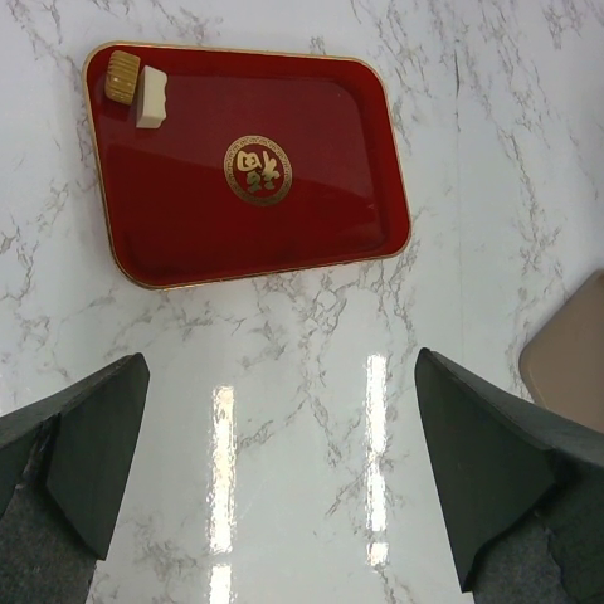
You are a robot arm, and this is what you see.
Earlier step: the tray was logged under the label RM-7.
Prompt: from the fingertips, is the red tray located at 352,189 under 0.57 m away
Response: yes

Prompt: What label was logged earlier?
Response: The label logged was RM-7.

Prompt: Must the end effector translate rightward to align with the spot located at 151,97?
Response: no

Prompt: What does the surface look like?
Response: White with grey marble veining.

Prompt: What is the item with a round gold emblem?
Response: It is a red tray with a gold rim.

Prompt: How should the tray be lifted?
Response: Grip its rim and keep it level.

